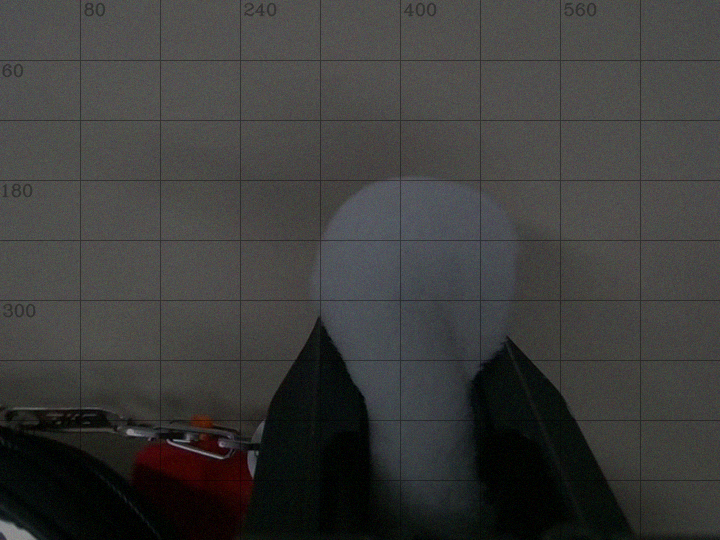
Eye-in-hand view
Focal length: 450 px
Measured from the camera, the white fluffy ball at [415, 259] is 66 millimeters away.
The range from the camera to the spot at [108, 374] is 119 millimeters.
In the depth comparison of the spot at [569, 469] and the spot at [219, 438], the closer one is the spot at [569, 469].
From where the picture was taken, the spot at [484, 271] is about 69 millimeters away.
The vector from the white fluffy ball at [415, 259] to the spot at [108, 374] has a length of 97 millimeters.
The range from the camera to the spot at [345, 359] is 68 millimeters.
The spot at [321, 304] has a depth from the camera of 72 millimeters.
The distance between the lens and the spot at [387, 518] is 62 millimeters.
